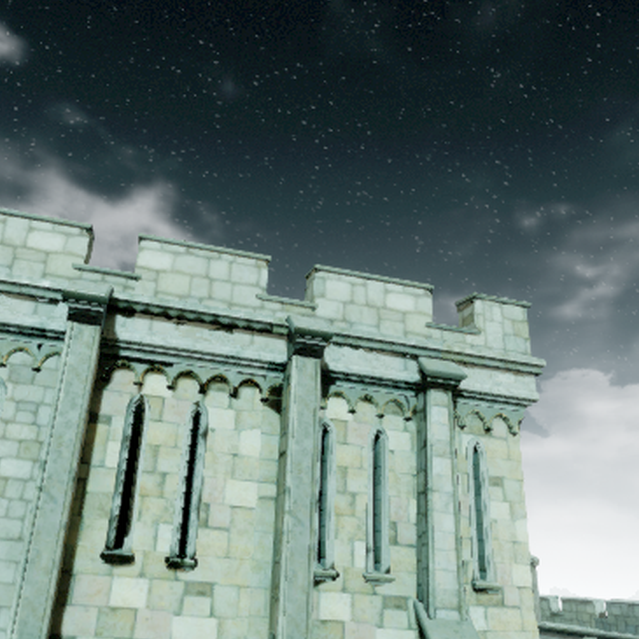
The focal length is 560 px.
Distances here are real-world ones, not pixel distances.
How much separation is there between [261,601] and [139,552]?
203 cm

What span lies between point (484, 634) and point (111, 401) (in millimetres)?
7194

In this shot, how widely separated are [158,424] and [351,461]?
3.34 metres

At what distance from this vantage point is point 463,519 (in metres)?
9.77

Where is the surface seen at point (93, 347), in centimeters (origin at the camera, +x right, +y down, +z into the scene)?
(-351, 45, 836)

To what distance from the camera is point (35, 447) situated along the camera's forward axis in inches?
315

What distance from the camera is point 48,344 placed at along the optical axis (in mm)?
8657

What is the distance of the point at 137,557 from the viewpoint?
783 cm

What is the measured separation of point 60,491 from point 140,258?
4195mm

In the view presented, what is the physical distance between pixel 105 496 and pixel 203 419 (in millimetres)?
1968

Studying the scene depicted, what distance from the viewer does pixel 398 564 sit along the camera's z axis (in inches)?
357

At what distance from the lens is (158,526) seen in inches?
320

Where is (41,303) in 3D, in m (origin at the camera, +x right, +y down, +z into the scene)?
(-4.53, -0.24, 8.75)

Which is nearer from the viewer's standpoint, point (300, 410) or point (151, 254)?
point (300, 410)

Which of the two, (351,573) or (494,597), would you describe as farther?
(494,597)

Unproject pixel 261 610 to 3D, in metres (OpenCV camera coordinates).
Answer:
(-0.88, 4.46, 8.08)

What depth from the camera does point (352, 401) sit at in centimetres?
998

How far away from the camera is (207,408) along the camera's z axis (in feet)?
30.0

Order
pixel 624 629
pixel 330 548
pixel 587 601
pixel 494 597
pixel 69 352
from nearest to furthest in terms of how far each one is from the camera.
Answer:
pixel 69 352
pixel 330 548
pixel 494 597
pixel 624 629
pixel 587 601

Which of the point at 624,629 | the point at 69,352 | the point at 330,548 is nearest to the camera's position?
the point at 69,352

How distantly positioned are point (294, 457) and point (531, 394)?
494cm

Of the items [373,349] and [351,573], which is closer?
[351,573]

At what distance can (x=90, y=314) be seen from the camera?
8.44m
